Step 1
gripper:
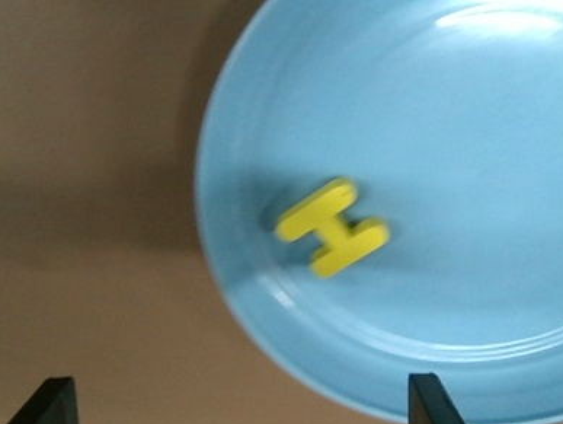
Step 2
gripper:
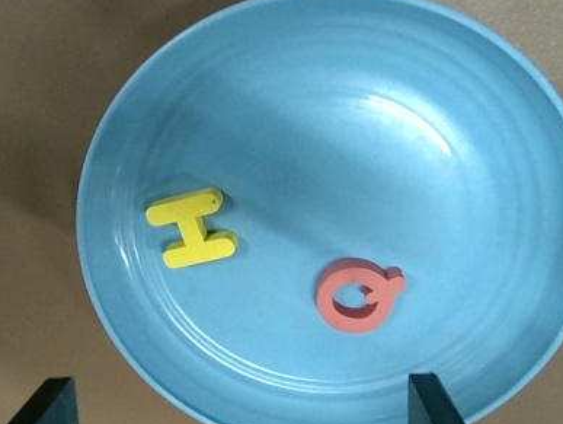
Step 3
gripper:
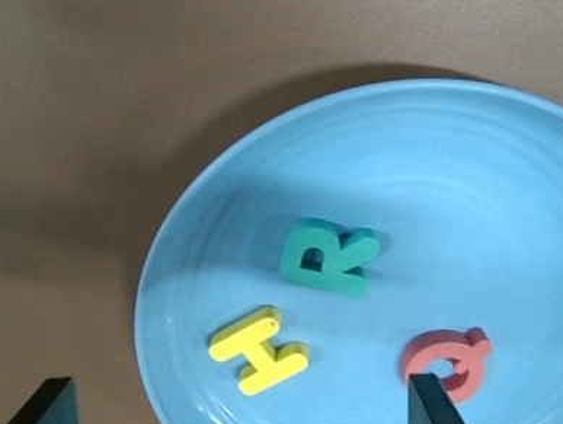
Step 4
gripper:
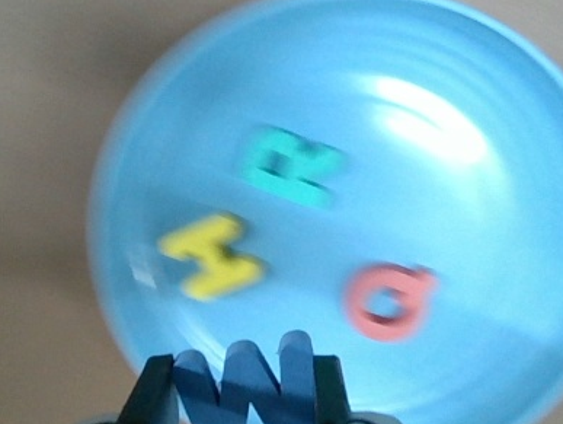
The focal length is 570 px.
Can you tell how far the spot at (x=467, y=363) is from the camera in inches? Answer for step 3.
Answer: 8.8
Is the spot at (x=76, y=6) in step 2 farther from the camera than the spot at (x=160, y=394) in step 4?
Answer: Yes
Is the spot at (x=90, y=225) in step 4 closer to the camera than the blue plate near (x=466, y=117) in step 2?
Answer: No
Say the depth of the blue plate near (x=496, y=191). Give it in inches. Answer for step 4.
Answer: 8.7
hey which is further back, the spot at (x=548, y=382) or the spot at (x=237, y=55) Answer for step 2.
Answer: spot at (x=548, y=382)
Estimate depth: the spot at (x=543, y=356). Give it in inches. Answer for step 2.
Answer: 8.8
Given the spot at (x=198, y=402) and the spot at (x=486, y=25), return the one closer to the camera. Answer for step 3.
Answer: spot at (x=486, y=25)
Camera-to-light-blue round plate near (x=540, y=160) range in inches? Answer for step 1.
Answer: 7.6
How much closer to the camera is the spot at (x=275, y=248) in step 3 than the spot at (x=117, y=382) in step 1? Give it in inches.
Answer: 1.8
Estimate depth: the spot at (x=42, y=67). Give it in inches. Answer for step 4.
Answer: 8.9
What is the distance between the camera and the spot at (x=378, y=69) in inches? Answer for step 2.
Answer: 8.1
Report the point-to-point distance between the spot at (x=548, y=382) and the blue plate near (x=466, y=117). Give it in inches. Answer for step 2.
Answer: 5.3
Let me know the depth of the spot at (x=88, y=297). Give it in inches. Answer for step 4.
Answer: 10.0
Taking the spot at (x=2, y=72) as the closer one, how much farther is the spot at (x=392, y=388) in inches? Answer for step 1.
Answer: 1.4
